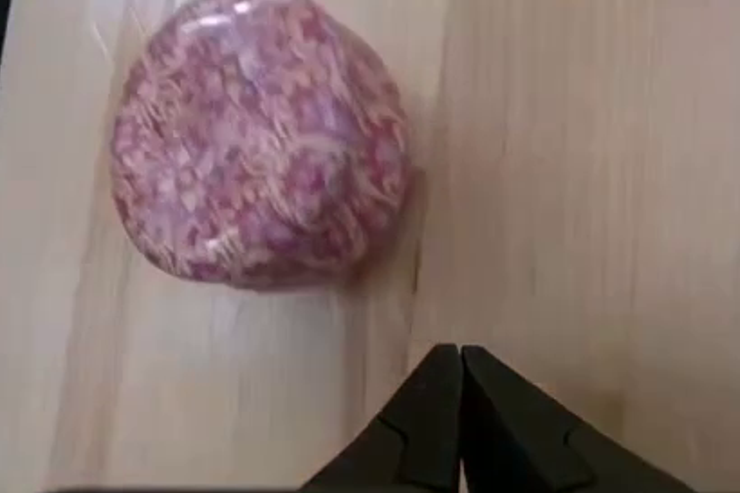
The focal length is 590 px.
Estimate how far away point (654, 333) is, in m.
0.115
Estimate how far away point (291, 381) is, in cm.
14.8
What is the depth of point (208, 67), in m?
0.112
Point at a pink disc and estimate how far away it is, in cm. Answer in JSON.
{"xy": [262, 130], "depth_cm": 10.7}
